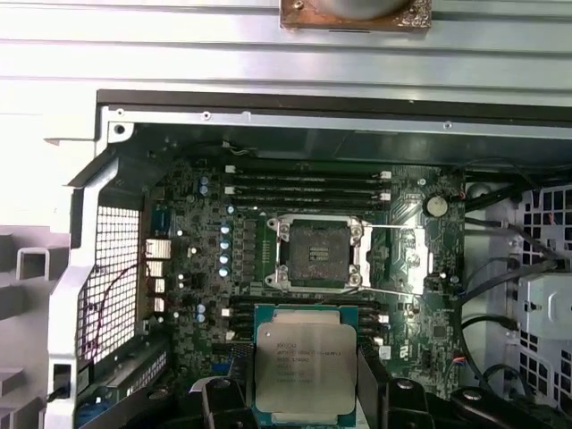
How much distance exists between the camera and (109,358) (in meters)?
0.266

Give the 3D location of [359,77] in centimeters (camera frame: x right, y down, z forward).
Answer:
(8.0, -15.0, 37.5)

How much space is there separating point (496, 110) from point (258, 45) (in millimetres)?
260

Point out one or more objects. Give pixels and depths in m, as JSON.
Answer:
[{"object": "cpu", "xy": [306, 368], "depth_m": 0.150}]

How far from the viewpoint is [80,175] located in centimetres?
20.8

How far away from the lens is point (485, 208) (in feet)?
1.203

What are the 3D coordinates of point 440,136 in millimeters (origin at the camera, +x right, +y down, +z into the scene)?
(93, -49, 211)

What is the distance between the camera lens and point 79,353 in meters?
0.204

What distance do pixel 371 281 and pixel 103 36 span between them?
0.379 meters

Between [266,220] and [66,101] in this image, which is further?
[266,220]

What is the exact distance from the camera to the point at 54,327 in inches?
7.82

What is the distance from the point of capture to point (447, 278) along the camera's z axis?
349 mm

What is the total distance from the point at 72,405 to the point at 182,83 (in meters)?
0.304

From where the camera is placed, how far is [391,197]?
350 millimetres

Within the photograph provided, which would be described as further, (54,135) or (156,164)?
(156,164)

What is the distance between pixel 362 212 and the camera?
349 millimetres

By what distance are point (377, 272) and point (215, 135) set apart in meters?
0.202

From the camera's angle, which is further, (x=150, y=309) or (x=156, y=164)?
(x=150, y=309)
